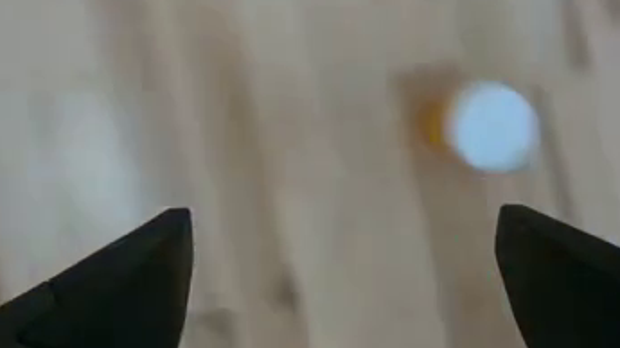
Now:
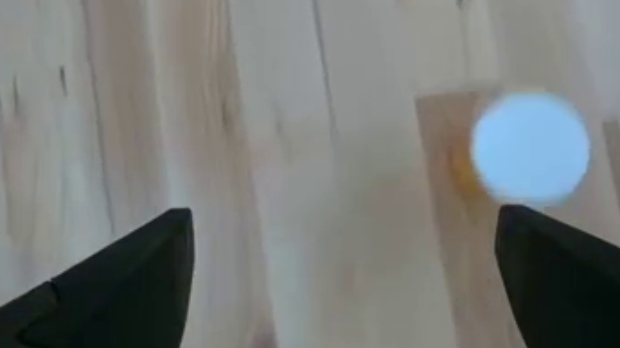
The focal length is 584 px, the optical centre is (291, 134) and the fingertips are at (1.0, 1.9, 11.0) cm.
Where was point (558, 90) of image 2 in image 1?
[502, 67]
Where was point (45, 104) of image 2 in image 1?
[72, 99]
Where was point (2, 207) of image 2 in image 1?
[45, 192]
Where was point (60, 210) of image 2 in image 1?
[99, 188]
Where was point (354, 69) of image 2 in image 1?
[340, 53]
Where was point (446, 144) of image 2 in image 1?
[417, 112]
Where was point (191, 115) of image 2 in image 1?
[205, 101]
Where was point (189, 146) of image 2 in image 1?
[207, 127]
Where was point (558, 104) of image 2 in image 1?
[512, 93]
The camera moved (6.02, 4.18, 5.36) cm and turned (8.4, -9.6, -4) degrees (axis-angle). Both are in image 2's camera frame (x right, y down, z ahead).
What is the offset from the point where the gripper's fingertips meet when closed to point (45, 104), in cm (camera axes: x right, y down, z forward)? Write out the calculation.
Same point in image 1: (72, 99)
Lens distortion: small
Corrected for the turn = (72, 99) rotated by (-8.4, 9.6, 4) degrees = (178, 173)
Disparity in x = 178 - 45 = 133 px
Pixels from centre = 178 - 291 = -113 px
Depth = (focal length · move right - pixels from centre · move ahead) / disparity = (584 · 6.02 - (-113) · 5.36) / 133 = (3515.68 - (-605.68)) / 133 = 4121.36 / 133 = 31.0 cm
Right of the camera = (x - centre x) · depth / focal length = (45 - 291) · 31.0 / 584 = -13.1 cm
Down from the camera = (y - centre y) · depth / focal length = (104 - 134) · 31.0 / 584 = -1.6 cm
From the fingertips = (right, down, depth) - fingertips = (-13.1, -1.6, 31.0) - (1.0, 1.9, 11.0) = (-14.1, -3.5, 20.0) cm
Between the fingers? no
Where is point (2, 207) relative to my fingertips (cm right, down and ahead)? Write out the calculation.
Same point in image 1: (45, 192)
Lens distortion: small
Corrected for the turn = (45, 192) rotated by (-8.4, 9.6, 4) degrees = (143, 261)
Disparity in x = 143 - 2 = 141 px
Pixels from centre = 143 - 291 = -148 px
Depth = (focal length · move right - pixels from centre · move ahead) / disparity = (584 · 6.02 - (-148) · 5.36) / 141 = (3515.68 - (-793.28)) / 141 = 4308.96 / 141 = 30.6 cm
Right of the camera ≈ -15.3 cm
Down from the camera ≈ 3.8 cm
From the fingertips = (right, down, depth) - fingertips = (-15.3, 3.8, 30.6) - (1.0, 1.9, 11.0) = (-16.3, 1.9, 19.6) cm
Between the fingers? no
